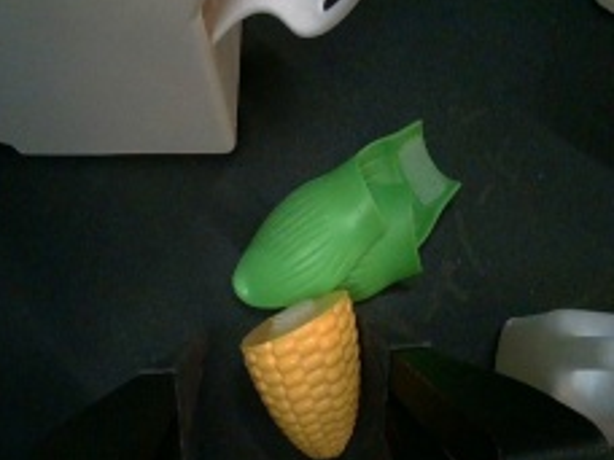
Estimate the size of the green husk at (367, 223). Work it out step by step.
Actual span ≈ 8.2 cm
Edges: (244, 299), (444, 177)
Apparent span = √((444 - 244)² + (299 - 177)²) = 234 px
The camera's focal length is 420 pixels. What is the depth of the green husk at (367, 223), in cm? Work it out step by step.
Distance from the camera = focal length · actual span / apparent span = 420 · 8.2 / 234 = 14.7 cm
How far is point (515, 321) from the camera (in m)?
0.143
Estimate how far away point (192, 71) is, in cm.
12.3
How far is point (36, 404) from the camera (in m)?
0.163
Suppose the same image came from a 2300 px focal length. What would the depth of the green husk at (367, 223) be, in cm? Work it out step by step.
Distance from the camera = focal length · actual span / apparent span = 2300 · 8.2 / 234 = 80.6 cm
